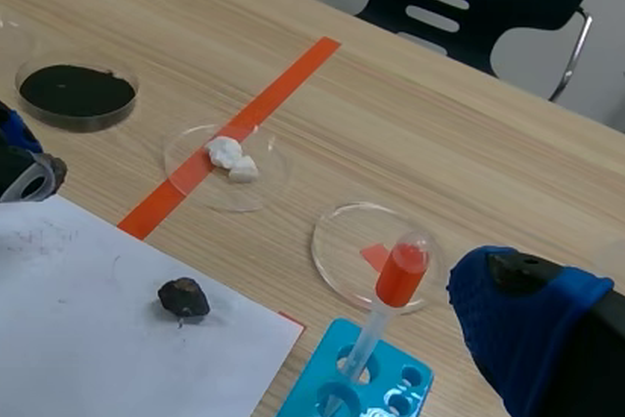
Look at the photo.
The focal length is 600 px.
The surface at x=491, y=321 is 210 mm above the table.
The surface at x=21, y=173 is 75 mm above the table.
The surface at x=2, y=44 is 0 mm above the table.
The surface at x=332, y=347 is 74 mm above the table.
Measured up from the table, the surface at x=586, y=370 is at 222 mm.
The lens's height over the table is 288 mm.
